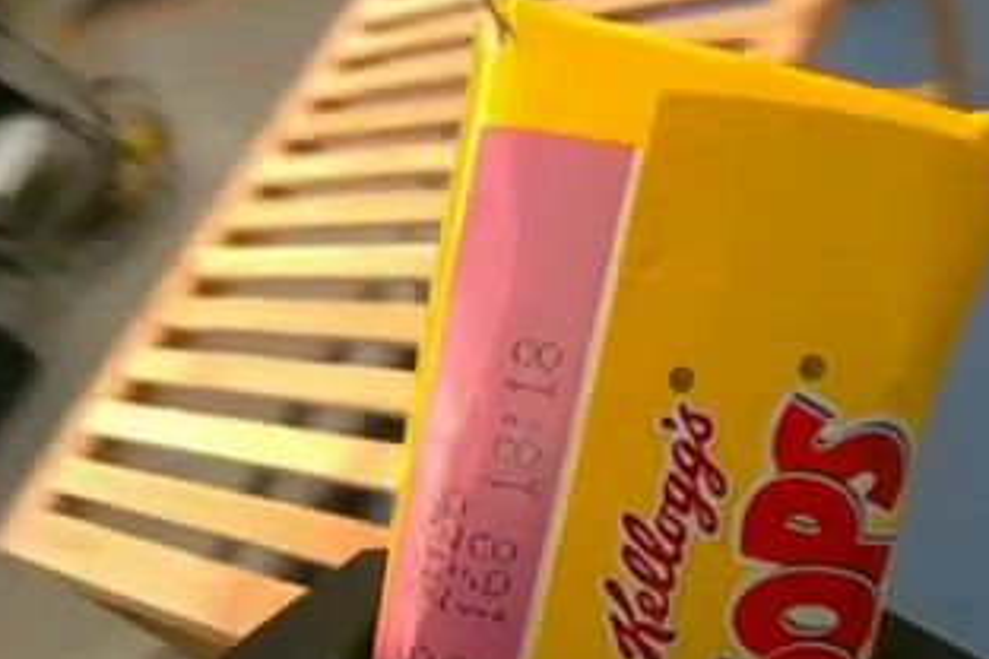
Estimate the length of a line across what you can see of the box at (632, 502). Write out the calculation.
Real size: about 3.6 cm
Opposite edges: (408, 449), (889, 564)
Size in pixels = sqrt((889 - 408)^2 + (564 - 449)^2) = 495 px
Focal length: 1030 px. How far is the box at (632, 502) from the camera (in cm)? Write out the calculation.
Distance = focal length * real size / size in pixels = 1030 * 3.6 / 495 = 7.5 cm
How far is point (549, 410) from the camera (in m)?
0.074
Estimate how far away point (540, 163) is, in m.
0.072
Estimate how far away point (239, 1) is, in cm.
345.0
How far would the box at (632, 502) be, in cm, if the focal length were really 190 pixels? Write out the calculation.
Distance = focal length * real size / size in pixels = 190 * 3.6 / 495 = 1.4 cm
